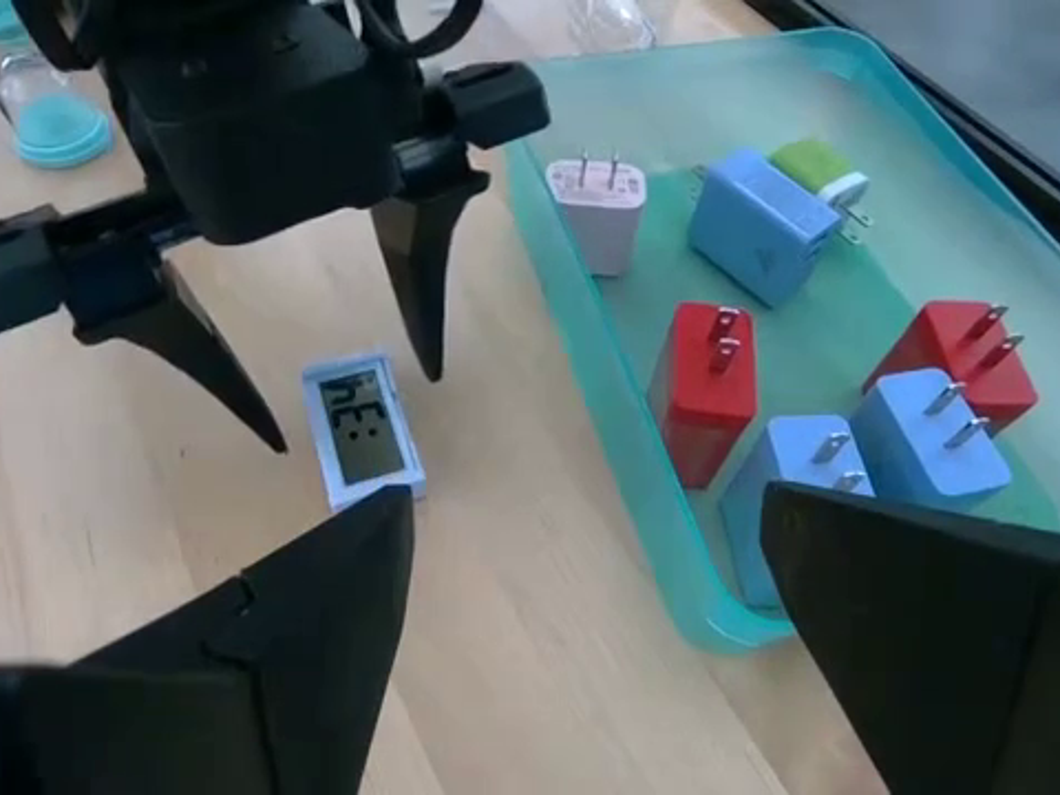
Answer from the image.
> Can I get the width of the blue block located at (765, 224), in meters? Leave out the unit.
0.058
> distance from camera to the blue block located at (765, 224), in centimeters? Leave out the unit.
30.5
